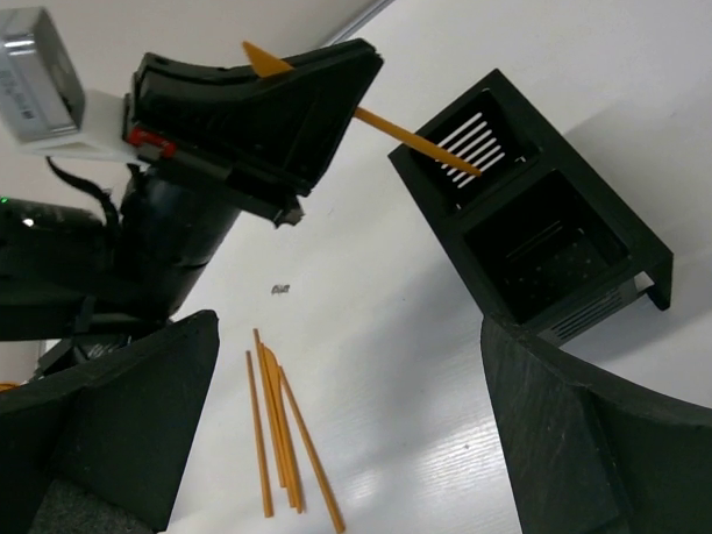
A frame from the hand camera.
### Locate a thin orange stick with one point.
(425, 143)

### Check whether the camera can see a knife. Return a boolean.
false

### Does the spot at (272, 436) lie beyond 100 centimetres of the camera? Return a boolean.
false

### Looking at this photo, is the spot at (140, 447) or the spot at (306, 101) farther from where the picture was taken? Reply in plain English.
The spot at (306, 101) is further away.

### How far away does the black caddy at (512, 197) sit from the point where this was shot? A rough figure will do. Reply in plain English.
I'd say 30 centimetres.

